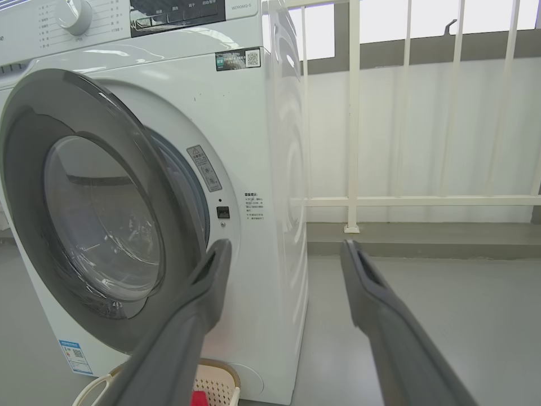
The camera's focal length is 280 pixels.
the spot at pixel (x=469, y=217) distance from lens - 128.7 centimeters.
range to the spot at pixel (x=391, y=180) - 125.1 centimeters.
direct distance the spot at pixel (x=313, y=283)–the spot at pixel (x=101, y=20) - 95.9 centimeters.
range to the spot at pixel (x=92, y=162) - 51.3 centimeters.
the spot at pixel (x=393, y=92) z-depth - 114.1 centimeters.
the spot at pixel (x=313, y=283) z distance from camera - 104.4 centimeters.
depth gap the spot at pixel (x=400, y=84) vs the spot at pixel (x=101, y=20) - 69.4 centimeters.
